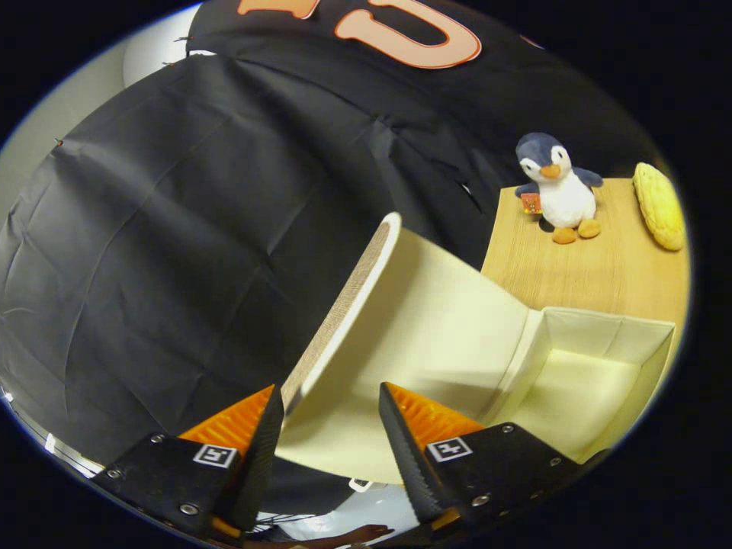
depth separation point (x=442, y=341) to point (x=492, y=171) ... 58.5 cm
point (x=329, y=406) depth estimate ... 14.1 cm
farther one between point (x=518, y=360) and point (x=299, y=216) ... point (x=299, y=216)
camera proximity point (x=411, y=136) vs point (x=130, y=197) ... point (x=130, y=197)
